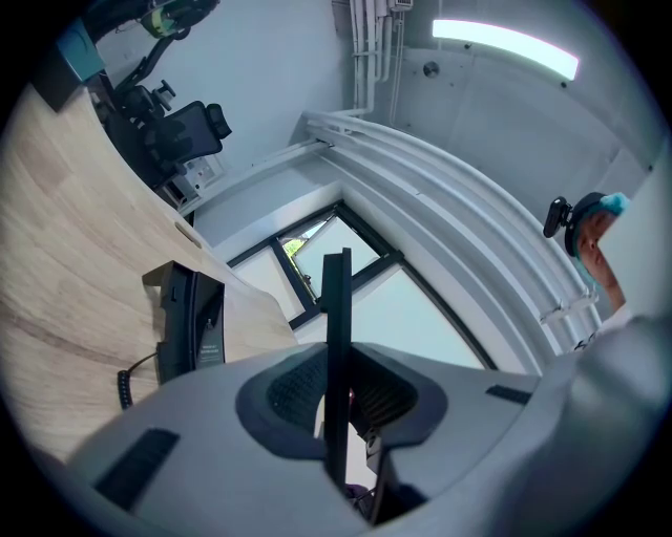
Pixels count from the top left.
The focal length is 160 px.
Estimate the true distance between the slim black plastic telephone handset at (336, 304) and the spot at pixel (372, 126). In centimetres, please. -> 148.6cm
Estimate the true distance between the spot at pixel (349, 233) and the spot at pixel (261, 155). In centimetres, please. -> 156.6cm
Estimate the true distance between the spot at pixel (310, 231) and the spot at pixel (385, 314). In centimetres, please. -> 117.7cm
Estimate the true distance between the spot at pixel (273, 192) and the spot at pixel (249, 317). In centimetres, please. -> 144.2cm
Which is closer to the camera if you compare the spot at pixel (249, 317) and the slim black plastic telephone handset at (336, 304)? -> the slim black plastic telephone handset at (336, 304)
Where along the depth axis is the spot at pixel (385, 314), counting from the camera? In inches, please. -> 46.5in
